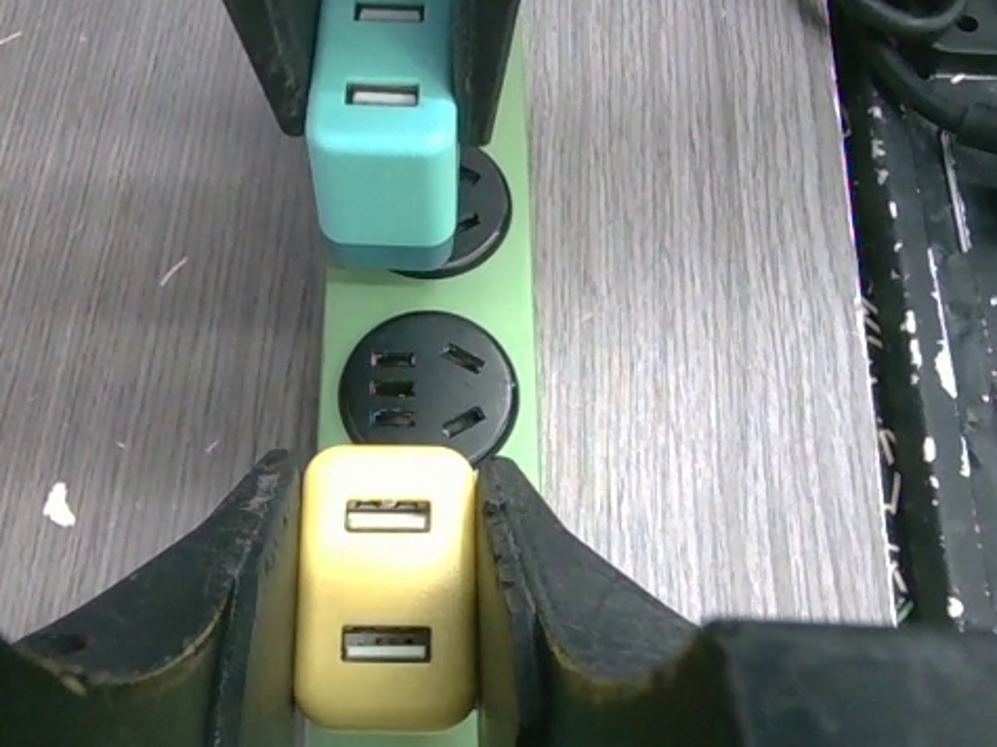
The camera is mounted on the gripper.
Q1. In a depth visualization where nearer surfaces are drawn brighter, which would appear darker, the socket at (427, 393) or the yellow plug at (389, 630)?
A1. the socket

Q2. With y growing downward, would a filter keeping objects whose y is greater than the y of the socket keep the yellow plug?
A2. yes

